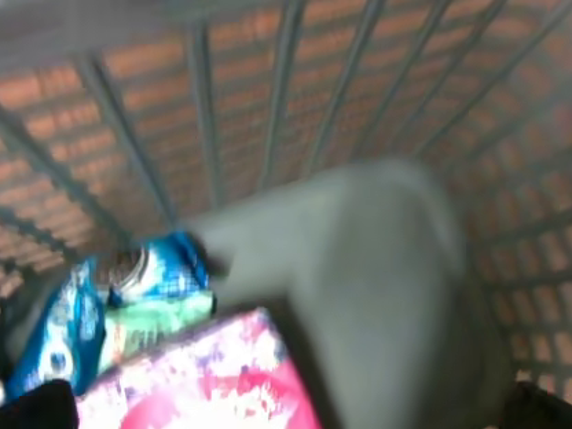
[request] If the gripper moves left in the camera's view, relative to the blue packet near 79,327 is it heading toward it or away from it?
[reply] toward it
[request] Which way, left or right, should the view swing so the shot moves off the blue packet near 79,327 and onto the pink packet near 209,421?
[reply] right
